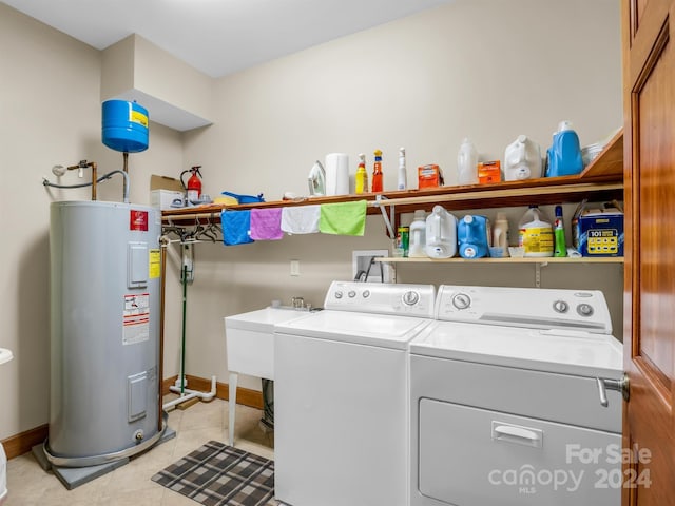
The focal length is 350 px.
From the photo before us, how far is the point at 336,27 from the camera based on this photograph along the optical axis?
2.45 m

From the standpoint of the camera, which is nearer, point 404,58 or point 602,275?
point 602,275

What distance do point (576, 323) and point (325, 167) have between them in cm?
174

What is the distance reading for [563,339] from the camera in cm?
147

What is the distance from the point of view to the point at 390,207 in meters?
2.19

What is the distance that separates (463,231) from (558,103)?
0.87 metres

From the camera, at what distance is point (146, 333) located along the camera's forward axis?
2193 millimetres

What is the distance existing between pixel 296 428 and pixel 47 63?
284 cm

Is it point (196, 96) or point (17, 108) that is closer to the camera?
point (17, 108)

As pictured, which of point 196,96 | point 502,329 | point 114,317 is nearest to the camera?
point 502,329

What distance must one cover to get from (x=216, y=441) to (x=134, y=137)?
6.79 feet

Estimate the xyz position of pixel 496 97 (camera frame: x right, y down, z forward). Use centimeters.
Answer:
(93, -91, 205)

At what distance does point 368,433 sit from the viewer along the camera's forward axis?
148cm

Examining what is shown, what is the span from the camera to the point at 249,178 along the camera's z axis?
2928 mm

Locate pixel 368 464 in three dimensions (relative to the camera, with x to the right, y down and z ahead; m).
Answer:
(0.13, 0.89, 1.48)

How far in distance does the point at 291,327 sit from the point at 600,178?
1569 millimetres

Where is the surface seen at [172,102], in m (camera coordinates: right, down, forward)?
(-1.28, -1.17, 2.73)

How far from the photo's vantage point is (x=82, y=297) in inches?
78.3

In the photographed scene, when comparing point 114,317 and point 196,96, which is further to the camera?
point 196,96

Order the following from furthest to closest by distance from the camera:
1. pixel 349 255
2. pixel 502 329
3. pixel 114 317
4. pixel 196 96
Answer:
pixel 196 96, pixel 349 255, pixel 114 317, pixel 502 329

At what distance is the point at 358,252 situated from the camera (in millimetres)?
2441

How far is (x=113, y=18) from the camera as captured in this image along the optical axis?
2326 millimetres

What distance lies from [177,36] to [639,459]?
10.5 feet
